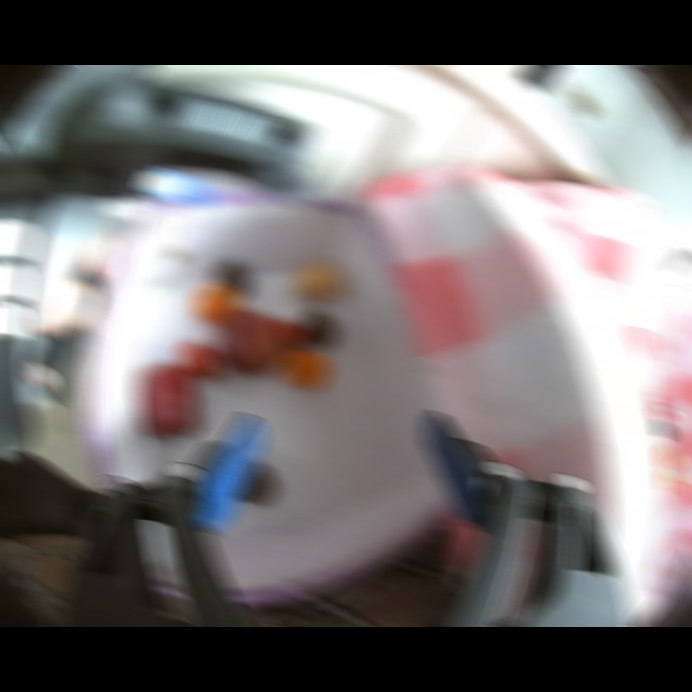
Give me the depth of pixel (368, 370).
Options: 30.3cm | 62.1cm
30.3cm

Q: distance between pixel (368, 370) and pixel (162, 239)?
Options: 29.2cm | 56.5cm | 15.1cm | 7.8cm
29.2cm

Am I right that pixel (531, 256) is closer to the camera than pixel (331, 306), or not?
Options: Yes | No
Yes

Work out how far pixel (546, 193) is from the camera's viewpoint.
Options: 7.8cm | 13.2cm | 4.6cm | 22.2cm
22.2cm

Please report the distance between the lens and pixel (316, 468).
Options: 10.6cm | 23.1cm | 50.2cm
23.1cm

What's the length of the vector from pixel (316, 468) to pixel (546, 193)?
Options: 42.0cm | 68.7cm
42.0cm

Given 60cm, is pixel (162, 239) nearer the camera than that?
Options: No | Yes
Yes

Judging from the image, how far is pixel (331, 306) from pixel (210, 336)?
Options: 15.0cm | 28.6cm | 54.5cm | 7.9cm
15.0cm

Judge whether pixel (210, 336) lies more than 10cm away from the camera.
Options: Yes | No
Yes

